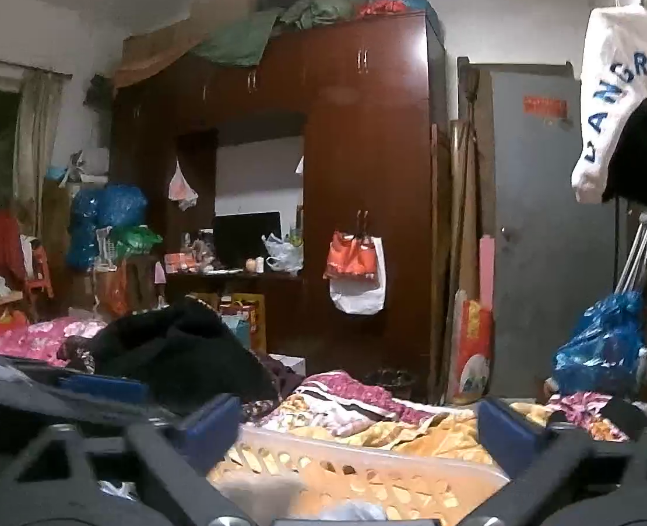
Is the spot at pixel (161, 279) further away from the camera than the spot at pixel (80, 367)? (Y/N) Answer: Y
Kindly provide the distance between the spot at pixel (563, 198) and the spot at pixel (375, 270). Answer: Approximately 1.19 m
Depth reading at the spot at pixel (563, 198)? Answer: Approximately 2.24 m
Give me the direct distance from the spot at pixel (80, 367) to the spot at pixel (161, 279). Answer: Approximately 1.95 m
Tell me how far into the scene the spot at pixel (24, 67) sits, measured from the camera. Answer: Approximately 2.84 m
